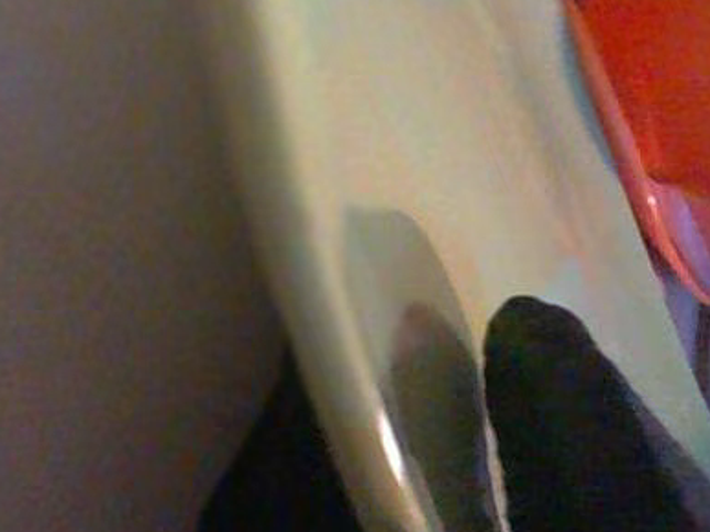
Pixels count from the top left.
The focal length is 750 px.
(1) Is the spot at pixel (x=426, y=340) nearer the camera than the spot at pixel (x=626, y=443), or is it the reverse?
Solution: The spot at pixel (x=626, y=443).
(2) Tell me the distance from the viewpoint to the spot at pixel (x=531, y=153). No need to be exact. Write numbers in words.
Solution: Eighteen centimetres.
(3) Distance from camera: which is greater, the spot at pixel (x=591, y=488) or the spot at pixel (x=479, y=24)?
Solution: The spot at pixel (x=479, y=24).
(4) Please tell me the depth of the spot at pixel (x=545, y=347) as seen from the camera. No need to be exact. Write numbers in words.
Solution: Eight centimetres.
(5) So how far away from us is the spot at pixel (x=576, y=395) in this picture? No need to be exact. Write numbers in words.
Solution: Seven centimetres.
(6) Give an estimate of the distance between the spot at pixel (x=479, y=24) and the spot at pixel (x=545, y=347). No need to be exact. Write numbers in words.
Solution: Eleven centimetres.
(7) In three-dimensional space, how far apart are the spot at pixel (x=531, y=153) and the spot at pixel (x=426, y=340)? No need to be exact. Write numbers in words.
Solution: Ten centimetres.
